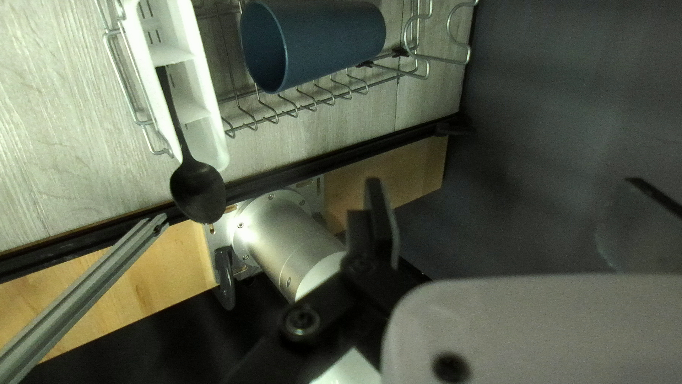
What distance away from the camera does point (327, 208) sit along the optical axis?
61.7cm

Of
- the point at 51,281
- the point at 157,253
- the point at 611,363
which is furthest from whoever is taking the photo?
the point at 157,253

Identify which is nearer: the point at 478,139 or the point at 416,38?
the point at 416,38

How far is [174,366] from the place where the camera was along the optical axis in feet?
2.42

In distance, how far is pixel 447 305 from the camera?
7.9 centimetres

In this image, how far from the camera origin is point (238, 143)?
18.88 inches

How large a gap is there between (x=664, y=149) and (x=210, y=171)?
1.878 ft

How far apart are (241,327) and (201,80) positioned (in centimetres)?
62.0

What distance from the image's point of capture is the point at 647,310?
0.08m

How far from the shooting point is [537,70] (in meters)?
0.61

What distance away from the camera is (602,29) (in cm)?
52.8

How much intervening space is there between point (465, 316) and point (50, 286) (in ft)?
1.61

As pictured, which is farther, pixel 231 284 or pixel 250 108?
pixel 231 284

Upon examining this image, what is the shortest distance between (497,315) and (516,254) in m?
0.72

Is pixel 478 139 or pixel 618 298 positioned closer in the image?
pixel 618 298

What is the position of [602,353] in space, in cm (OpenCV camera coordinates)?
(4.7, 2.9, 6.8)

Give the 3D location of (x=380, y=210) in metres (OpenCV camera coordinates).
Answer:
(0.014, 0.006, 0.126)

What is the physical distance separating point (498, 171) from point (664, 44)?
292 mm

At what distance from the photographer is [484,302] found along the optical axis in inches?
3.10

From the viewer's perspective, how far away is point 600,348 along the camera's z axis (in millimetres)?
69

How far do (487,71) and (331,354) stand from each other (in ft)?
2.22

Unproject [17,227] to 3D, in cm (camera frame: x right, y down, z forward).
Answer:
(-31.4, 3.6, 37.9)

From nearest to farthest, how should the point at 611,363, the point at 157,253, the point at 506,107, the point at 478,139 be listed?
the point at 611,363, the point at 157,253, the point at 506,107, the point at 478,139
